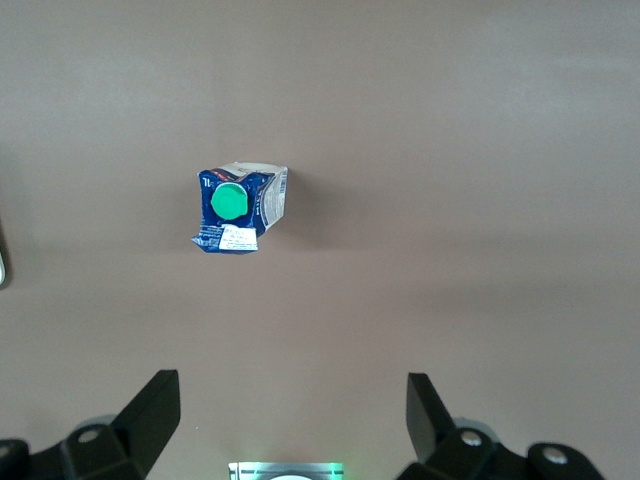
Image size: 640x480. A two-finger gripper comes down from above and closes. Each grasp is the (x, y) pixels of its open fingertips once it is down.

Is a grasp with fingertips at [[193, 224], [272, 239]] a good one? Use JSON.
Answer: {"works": true}

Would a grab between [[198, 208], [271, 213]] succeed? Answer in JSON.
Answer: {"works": true}

